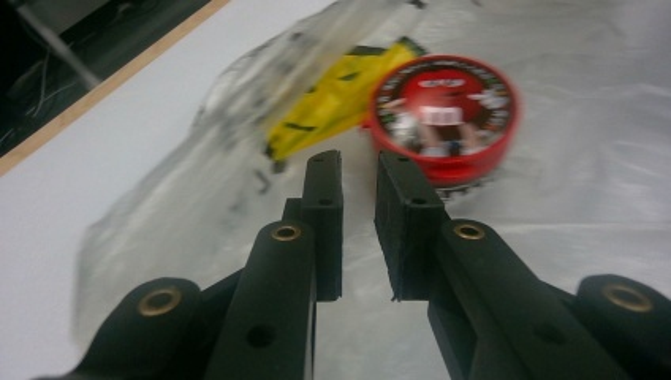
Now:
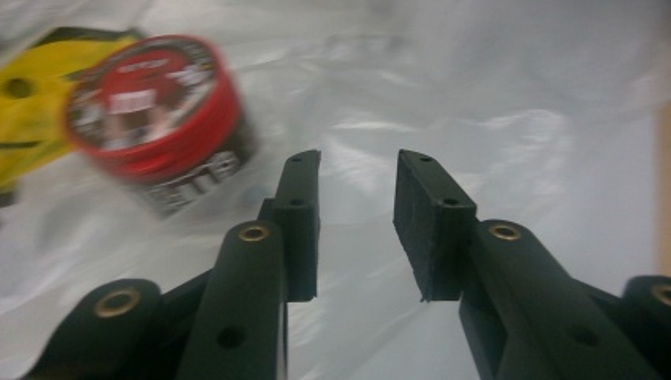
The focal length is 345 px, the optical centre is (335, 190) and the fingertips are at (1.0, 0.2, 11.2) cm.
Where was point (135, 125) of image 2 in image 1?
[449, 138]
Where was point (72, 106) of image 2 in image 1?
[380, 110]
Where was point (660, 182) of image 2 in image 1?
out of view
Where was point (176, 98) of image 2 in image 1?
[482, 119]
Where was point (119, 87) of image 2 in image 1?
[424, 100]
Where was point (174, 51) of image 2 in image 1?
[466, 73]
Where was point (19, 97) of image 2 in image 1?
[310, 91]
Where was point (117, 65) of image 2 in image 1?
[415, 79]
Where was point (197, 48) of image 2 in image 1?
[486, 73]
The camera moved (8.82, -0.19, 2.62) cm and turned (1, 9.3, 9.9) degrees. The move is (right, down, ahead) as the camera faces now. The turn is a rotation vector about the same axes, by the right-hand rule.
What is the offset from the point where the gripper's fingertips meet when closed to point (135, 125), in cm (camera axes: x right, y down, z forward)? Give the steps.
In image 1: (449, 138)
Lens distortion: small
Corrected for the turn = (449, 138) rotated by (-1, -9.3, -9.9) degrees = (380, 133)
Parallax in x = 380 - 135 = 245 px
Pixels from centre = 380 - 335 = 45 px
Depth = (focal length * move right - pixels from centre * move ahead) / parallax = (345 * 8.82 - 45 * 2.62) / 245 = (3042.9 - 117.9) / 245 = 2925 / 245 = 11.9 cm
Right of the camera = (x - centre x) * depth / focal length = (135 - 335) * 11.9 / 345 = -6.9 cm
Down from the camera = (y - centre y) * depth / focal length = (125 - 190) * 11.9 / 345 = -2.2 cm
From the fingertips = (right, down, depth) - fingertips = (-6.9, -2.2, 11.9) - (1.0, 0.2, 11.2) = (-7.9, -2.4, 0.7) cm
Between the fingers? no
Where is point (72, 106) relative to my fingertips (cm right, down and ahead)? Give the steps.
In image 1: (380, 110)
Lens distortion: small
Corrected for the turn = (380, 110) rotated by (-1, -9.3, -9.9) degrees = (310, 115)
Parallax in x = 310 - 72 = 238 px
Pixels from centre = 310 - 335 = -25 px
Depth = (focal length * move right - pixels from centre * move ahead) / parallax = (345 * 8.82 - (-25) * 2.62) / 238 = (3042.9 - (-65.5)) / 238 = 3108.4 / 238 = 13.1 cm
Right of the camera = (x - centre x) * depth / focal length = (72 - 335) * 13.1 / 345 = -10.0 cm
Down from the camera = (y - centre y) * depth / focal length = (106 - 190) * 13.1 / 345 = -3.2 cm
From the fingertips = (right, down, depth) - fingertips = (-10.0, -3.2, 13.1) - (1.0, 0.2, 11.2) = (-11.0, -3.4, 1.9) cm
Between the fingers? no
